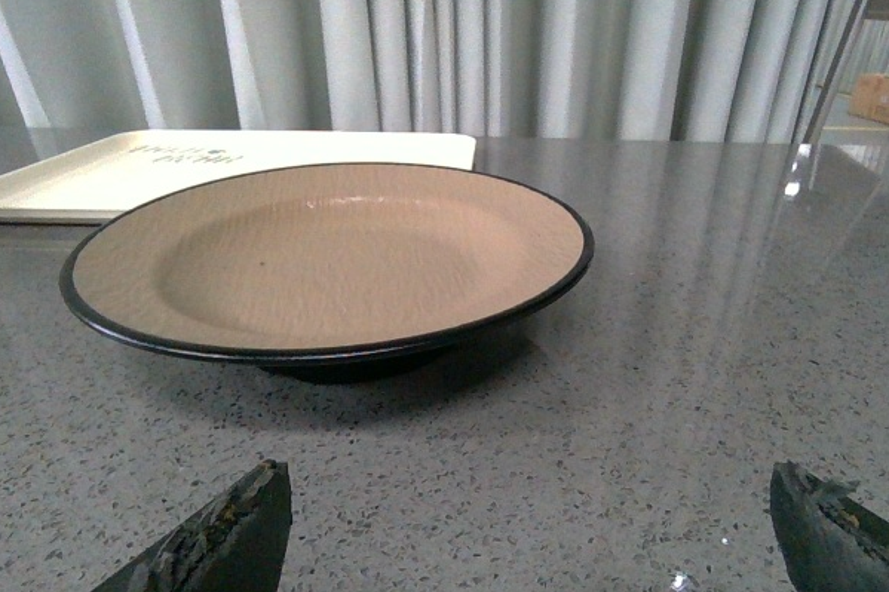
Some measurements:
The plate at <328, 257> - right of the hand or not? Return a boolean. false
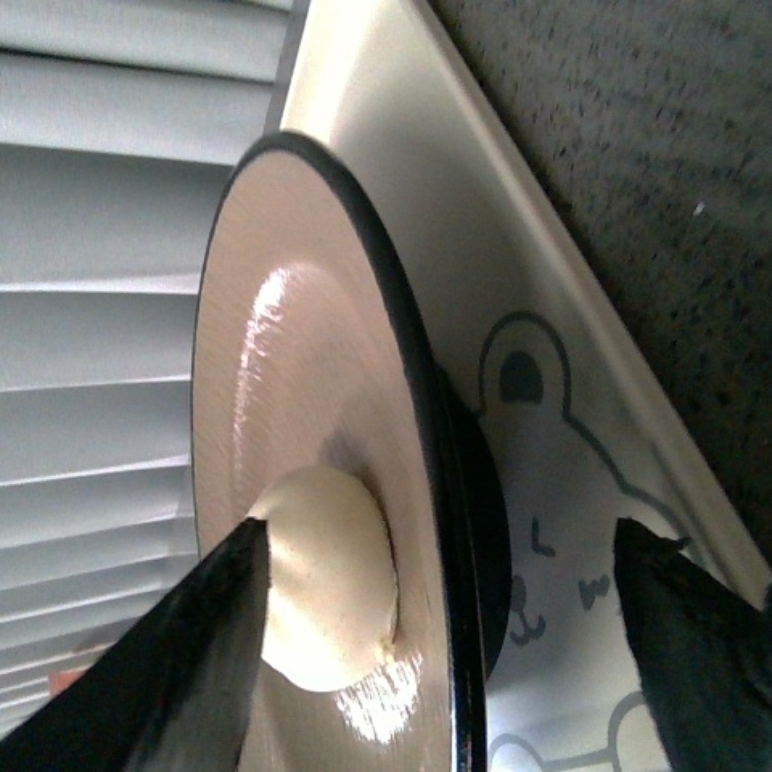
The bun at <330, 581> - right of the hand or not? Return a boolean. false
